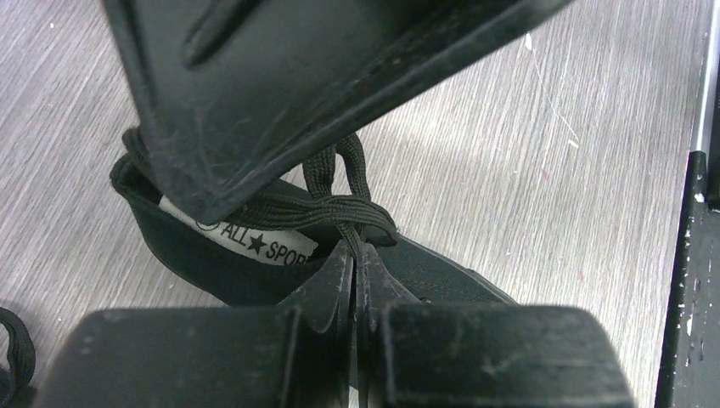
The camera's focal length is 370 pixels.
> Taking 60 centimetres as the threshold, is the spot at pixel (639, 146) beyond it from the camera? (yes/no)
No
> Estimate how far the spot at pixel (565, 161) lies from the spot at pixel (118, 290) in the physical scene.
About 30 centimetres
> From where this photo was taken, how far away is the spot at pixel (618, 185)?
About 27 centimetres
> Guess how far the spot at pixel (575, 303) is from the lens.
About 24 centimetres
